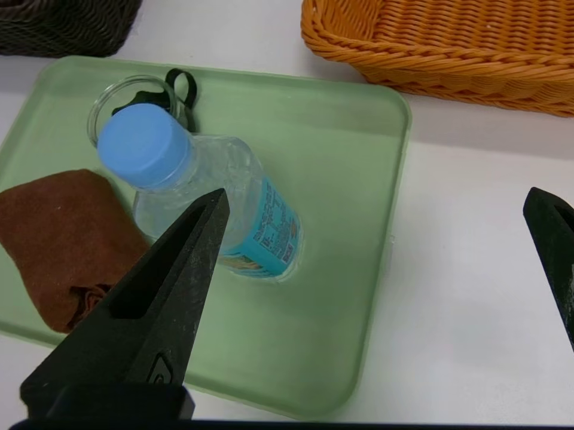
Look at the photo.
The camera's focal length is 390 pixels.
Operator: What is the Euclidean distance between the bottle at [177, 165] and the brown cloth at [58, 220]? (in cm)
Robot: 18.6 centimetres
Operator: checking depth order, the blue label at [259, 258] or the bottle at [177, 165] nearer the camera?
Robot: the bottle
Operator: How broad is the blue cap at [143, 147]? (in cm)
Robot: 3.5 centimetres
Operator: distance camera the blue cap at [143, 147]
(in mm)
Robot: 148 millimetres
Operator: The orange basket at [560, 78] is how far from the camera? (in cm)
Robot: 23.2 centimetres
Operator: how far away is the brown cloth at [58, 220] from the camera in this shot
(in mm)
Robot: 278 millimetres
